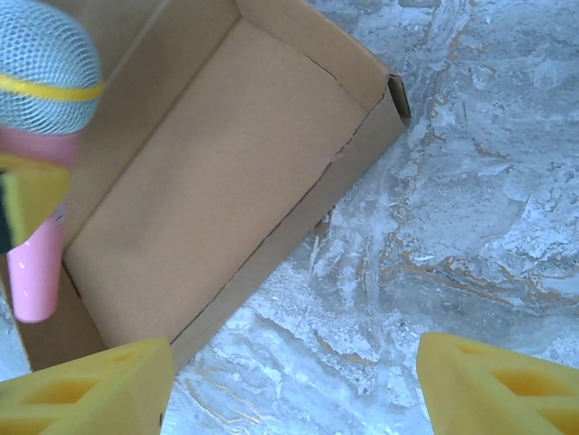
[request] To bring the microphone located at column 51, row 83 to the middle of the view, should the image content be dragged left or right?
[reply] right
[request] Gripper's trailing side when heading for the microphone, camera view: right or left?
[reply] right
